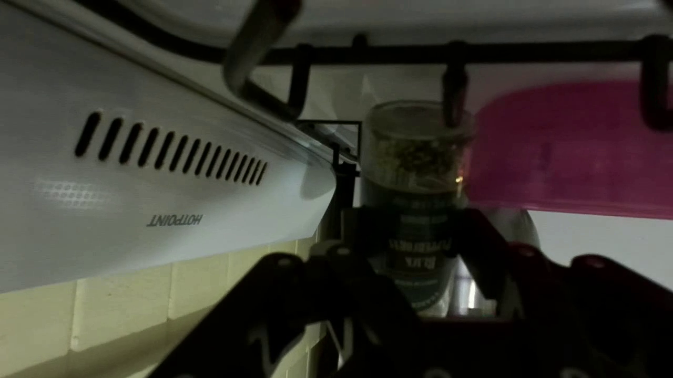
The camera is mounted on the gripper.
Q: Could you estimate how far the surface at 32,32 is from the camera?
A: 133 millimeters
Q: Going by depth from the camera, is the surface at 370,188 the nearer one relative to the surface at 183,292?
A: yes
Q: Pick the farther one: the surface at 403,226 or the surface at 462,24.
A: the surface at 403,226
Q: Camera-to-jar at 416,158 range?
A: 137 millimeters
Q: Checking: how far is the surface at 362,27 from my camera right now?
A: 136 millimeters
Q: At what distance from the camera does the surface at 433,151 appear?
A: 136 millimeters
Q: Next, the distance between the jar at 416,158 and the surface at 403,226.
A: 27 millimeters
